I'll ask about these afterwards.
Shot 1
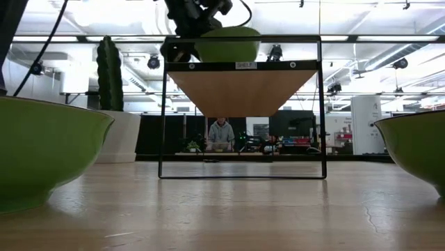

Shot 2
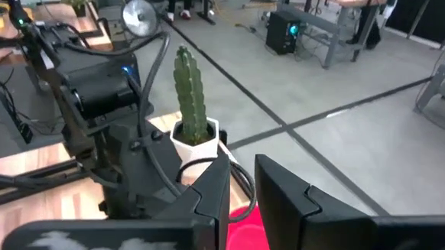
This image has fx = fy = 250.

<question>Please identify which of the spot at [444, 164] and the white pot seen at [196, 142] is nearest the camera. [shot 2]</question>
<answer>white pot seen at [196, 142]</answer>
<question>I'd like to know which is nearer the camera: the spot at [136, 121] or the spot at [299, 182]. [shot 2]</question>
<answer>spot at [299, 182]</answer>
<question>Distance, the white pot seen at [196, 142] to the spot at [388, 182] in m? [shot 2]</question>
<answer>1.85</answer>
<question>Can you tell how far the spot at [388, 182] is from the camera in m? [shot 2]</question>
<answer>1.89</answer>
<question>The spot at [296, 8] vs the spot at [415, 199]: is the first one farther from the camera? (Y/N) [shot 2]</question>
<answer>Y</answer>
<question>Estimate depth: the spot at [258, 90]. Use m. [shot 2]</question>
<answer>2.86</answer>
